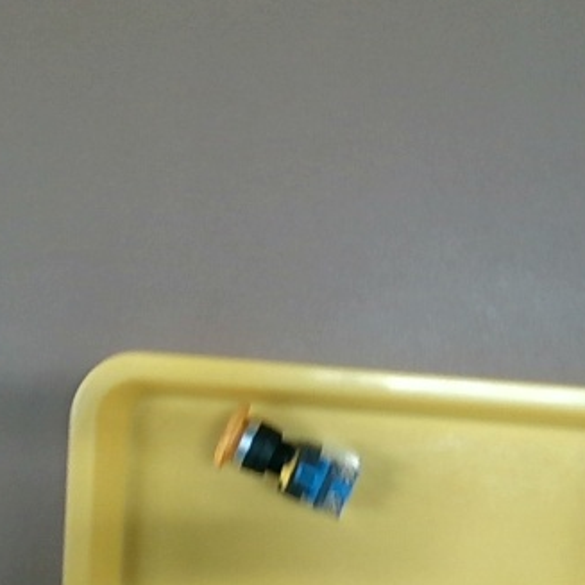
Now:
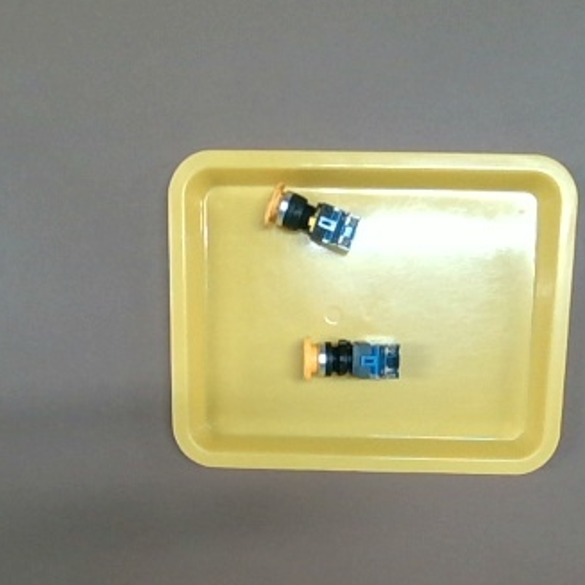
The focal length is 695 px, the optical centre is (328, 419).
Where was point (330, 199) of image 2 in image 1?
[316, 433]
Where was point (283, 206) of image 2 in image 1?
[244, 443]
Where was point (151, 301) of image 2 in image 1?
[42, 555]
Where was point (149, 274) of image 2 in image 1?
[41, 517]
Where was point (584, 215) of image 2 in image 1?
out of view
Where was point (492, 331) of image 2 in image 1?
out of view
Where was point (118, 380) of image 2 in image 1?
out of view
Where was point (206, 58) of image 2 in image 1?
[145, 214]
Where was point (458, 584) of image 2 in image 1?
out of view
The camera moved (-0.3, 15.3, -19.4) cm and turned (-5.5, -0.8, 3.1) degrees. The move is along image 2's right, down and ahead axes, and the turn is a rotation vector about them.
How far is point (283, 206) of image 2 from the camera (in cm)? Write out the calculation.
Match in image 1: (244, 443)
Lens distortion: small
With the camera's turn undone = (244, 443) rotated by (5.5, 0.8, -3.1) degrees = (253, 381)
Shift in y = 381 - 206 = 175 px
Pixels from centre = 381 - 419 = -38 px
Depth = (focal length * move down - pixels from centre * move ahead) / shift = (695 * 15.3 - (-38) * (-19.4)) / 175 = (10633.5 - 737.2) / 175 = 9896.3 / 175 = 56.6 cm
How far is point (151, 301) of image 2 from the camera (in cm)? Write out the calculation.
Match in image 1: (42, 555)
Lens distortion: small
With the camera's turn undone = (42, 555) rotated by (5.5, 0.8, -3.1) degrees = (63, 501)
Shift in y = 501 - 301 = 200 px
Pixels from centre = 501 - 419 = 82 px
Depth = (focal length * move down - pixels from centre * move ahead) / shift = (695 * 15.3 - 82 * (-19.4)) / 200 = (10633.5 - (-1590.8)) / 200 = 12224.3 / 200 = 61.1 cm
